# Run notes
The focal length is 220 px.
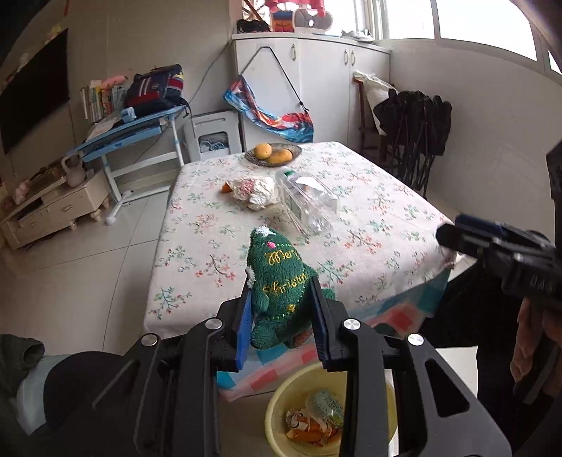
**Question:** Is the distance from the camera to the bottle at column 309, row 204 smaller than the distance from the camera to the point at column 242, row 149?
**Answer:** yes

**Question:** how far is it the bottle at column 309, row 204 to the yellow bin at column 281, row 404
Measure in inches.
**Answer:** roughly 13.2 inches

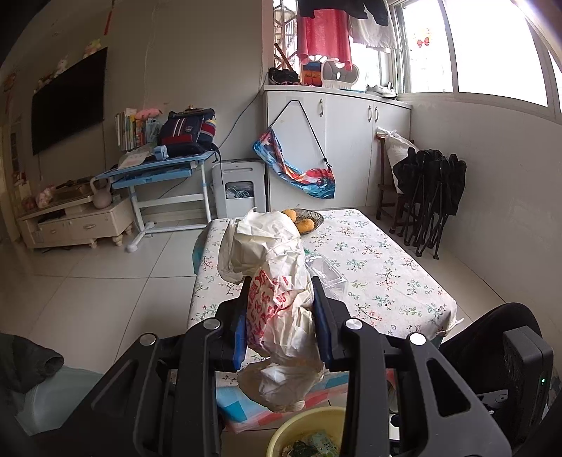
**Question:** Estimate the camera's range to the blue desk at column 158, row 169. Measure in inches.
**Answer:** roughly 44.1 inches

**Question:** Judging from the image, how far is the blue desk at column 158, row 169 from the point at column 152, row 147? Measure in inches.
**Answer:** roughly 8.3 inches

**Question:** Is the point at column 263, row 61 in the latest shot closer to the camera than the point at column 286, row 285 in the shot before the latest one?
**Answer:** no

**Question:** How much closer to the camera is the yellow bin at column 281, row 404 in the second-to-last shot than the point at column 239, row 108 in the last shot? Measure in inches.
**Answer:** 44.5 inches

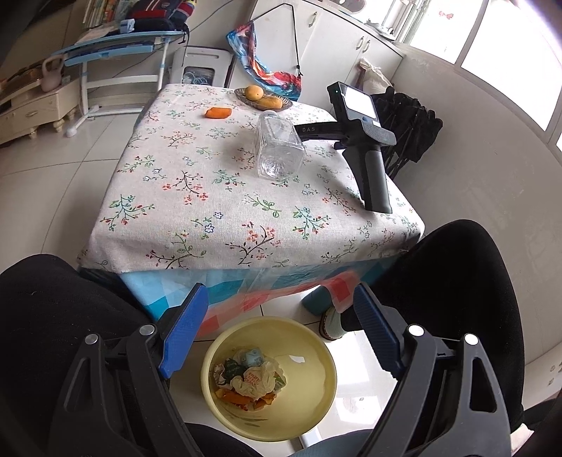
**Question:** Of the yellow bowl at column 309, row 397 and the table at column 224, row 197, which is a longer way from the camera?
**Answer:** the yellow bowl

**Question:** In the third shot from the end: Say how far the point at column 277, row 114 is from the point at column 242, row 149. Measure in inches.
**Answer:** roughly 13.6 inches

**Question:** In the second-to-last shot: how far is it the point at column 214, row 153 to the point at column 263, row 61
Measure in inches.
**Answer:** roughly 33.4 inches

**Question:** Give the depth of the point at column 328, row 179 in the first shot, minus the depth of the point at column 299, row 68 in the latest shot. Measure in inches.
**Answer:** -26.4 inches

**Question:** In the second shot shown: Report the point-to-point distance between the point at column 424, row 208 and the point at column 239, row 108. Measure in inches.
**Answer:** roughly 57.6 inches

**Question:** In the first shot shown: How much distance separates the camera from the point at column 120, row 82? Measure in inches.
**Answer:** roughly 36.9 inches

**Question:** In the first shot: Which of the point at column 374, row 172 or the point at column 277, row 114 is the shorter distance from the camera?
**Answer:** the point at column 374, row 172

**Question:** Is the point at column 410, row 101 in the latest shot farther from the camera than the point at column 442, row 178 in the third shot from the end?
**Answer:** no

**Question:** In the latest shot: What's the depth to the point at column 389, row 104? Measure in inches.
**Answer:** roughly 39.6 inches

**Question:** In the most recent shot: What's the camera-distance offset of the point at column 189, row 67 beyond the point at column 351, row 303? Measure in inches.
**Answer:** roughly 19.3 inches

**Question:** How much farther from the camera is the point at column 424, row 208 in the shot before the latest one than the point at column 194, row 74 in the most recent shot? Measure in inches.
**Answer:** 6.3 inches

